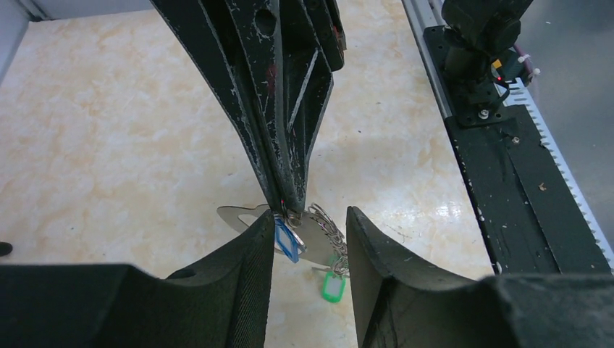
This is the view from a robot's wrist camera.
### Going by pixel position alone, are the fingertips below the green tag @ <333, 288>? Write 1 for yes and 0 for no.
0

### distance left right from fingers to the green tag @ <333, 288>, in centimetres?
right by 2.4

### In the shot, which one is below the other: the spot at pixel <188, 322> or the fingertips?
the spot at pixel <188, 322>

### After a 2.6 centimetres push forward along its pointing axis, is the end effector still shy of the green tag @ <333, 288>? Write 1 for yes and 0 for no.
1

